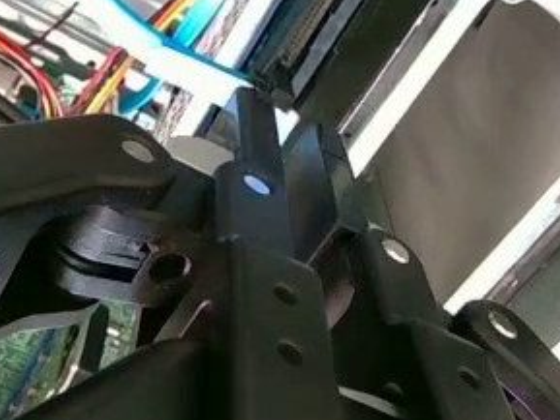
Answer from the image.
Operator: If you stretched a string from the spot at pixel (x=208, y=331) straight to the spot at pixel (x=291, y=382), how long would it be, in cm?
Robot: My estimate is 1.4 centimetres.
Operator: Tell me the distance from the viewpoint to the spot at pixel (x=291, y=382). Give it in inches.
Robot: It's roughly 3.2 inches from the lens.
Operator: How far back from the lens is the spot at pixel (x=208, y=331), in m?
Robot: About 0.090 metres from the camera.
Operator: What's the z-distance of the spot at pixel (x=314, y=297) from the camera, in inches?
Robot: Roughly 3.8 inches from the viewpoint.
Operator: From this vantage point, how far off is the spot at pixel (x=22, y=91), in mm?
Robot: Estimated at 304 millimetres.
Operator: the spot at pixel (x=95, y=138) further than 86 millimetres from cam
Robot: Yes
